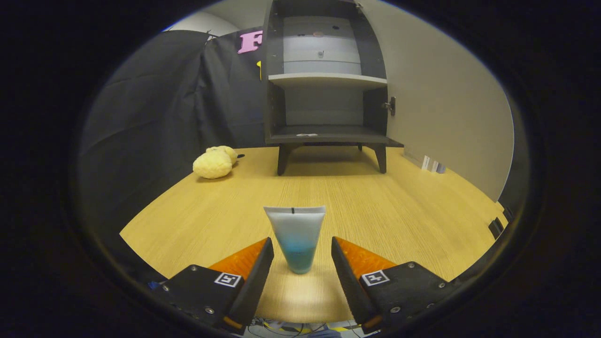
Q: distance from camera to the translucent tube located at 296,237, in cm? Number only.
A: 11.4
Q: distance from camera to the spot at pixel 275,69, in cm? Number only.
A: 38.3
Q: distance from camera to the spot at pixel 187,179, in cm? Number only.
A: 44.4
